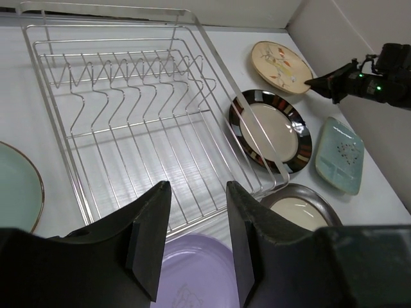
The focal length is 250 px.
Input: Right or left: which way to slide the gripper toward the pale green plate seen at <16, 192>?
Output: left
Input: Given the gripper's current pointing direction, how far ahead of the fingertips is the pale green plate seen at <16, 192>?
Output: roughly 9.6 centimetres
